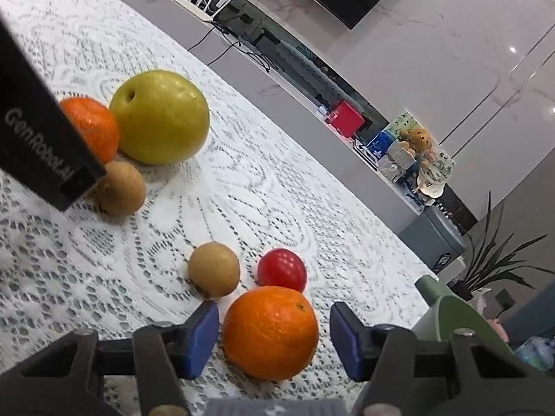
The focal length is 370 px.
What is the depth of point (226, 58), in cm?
140.9
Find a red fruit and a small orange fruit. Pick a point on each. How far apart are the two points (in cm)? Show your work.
Red fruit: at (280, 267), depth ≈ 21.1 cm
Small orange fruit: at (269, 329), depth ≈ 14.9 cm
Difference in the image plane ≈ 1.9 cm
Depth difference = 21.1 - 14.9 = 6.2 cm
Distance = √(difference in the image plane² + depth difference²) = √(1.9² + 6.2²) = 6.5 cm
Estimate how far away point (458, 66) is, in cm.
148.8
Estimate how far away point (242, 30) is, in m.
1.571
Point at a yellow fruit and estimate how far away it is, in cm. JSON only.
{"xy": [161, 111], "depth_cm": 18.7}
